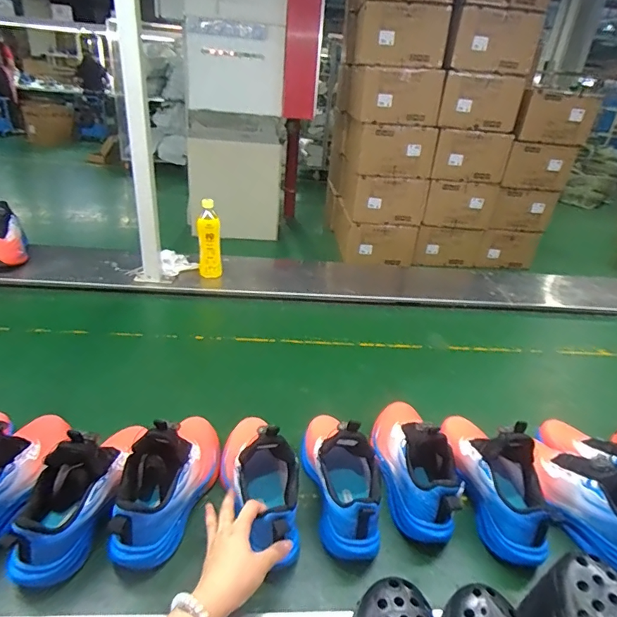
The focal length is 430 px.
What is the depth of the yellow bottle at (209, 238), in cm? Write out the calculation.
Edges: (207, 198), (210, 279)
True size across the view ≈ 22.1 cm
Size in pixels = √((210 - 207)² + (279 - 198)²) = 81 px
Distance = focal length · true size / size in pixels = 430 · 22.1 / 81 = 117.3 cm
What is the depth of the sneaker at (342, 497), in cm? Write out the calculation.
Edges: (326, 414), (363, 561)
True size across the view ≈ 21.7 cm
Size in pixels = √((363 - 326)² + (561 - 414)²) = 152 px
Distance = focal length · true size / size in pixels = 430 · 21.7 / 152 = 61.4 cm
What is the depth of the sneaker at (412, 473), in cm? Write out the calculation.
Edges: (400, 401), (440, 545)
True size across the view ≈ 23.4 cm
Size in pixels = √((440 - 400)² + (545 - 401)²) = 149 px
Distance = focal length · true size / size in pixels = 430 · 23.4 / 149 = 67.5 cm
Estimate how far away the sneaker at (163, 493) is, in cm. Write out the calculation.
Edges: (197, 416), (121, 567)
True size across the view ≈ 23.0 cm
Size in pixels = √((197 - 121)² + (567 - 416)²) = 169 px
Distance = focal length · true size / size in pixels = 430 · 23.0 / 169 = 58.5 cm
